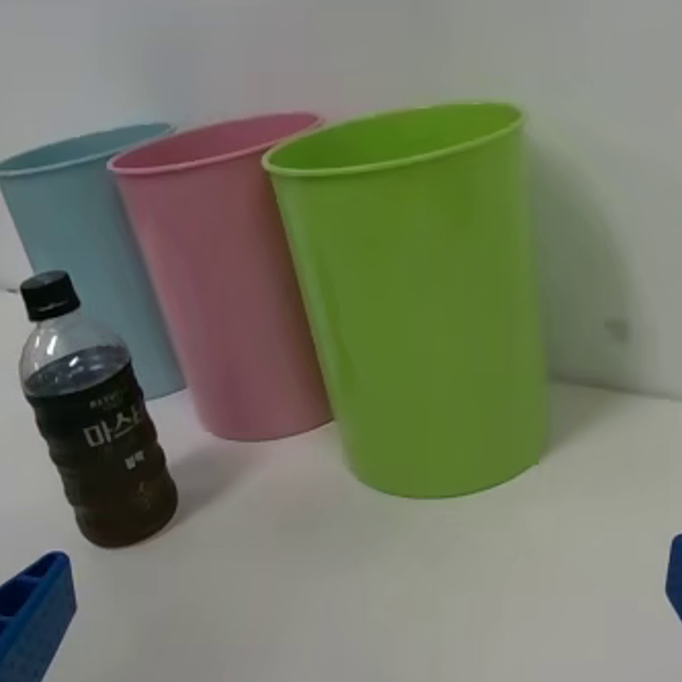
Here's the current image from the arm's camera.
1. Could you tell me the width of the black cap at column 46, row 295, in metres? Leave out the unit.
0.029
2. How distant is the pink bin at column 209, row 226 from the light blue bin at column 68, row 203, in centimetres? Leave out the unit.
16.4
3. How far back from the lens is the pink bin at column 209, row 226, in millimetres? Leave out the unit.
549
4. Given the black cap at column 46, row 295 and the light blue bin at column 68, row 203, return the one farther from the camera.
light blue bin
